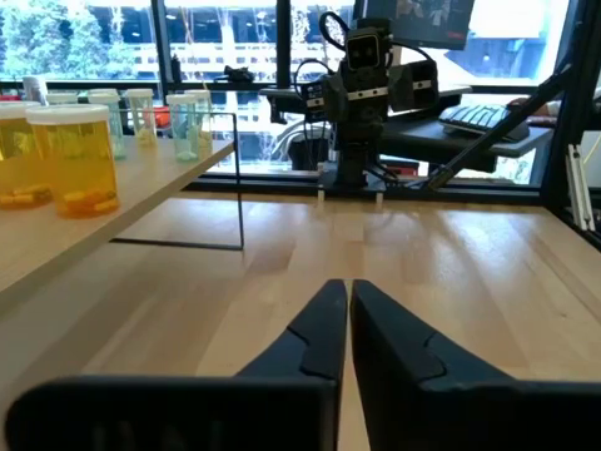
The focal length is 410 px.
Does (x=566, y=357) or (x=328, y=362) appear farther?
(x=566, y=357)

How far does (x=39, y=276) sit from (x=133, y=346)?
0.189 m

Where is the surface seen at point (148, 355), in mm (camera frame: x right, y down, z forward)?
(-135, 115, 360)

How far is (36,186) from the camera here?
0.933 ft

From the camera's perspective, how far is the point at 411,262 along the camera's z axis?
0.519 m

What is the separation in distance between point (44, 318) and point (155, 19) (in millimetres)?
3288

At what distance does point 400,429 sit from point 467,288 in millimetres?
430

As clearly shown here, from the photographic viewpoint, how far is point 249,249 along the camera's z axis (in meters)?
0.560

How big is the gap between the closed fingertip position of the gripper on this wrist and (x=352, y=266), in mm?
409

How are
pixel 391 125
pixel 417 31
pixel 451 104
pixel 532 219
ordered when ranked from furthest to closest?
pixel 451 104 > pixel 417 31 > pixel 391 125 > pixel 532 219

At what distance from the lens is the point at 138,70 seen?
126.49 inches

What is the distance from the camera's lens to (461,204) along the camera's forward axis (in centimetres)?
73.2

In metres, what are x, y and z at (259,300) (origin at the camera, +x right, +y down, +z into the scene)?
(-0.044, 0.081, 0.441)

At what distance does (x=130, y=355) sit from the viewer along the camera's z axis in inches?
14.19

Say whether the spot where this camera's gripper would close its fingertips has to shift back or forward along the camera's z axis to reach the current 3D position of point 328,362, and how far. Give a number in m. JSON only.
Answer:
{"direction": "back", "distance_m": 0.047}

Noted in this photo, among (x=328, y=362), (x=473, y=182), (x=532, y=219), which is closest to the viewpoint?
(x=328, y=362)

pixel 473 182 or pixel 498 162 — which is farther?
pixel 498 162

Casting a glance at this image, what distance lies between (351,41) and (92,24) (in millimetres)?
3258

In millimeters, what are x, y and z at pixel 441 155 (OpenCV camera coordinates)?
(334, -165, 953)

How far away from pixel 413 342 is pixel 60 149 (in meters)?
0.256

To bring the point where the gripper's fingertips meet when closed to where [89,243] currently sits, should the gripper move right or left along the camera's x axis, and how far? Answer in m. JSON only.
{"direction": "left", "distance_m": 0.137}

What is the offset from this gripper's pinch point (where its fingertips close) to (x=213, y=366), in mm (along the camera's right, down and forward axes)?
(-87, 100, 238)

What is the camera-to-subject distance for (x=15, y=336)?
1.273 feet

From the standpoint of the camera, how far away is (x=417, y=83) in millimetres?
557

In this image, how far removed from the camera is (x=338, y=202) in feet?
2.428

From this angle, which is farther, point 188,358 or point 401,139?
point 401,139

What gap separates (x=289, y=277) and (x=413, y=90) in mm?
310
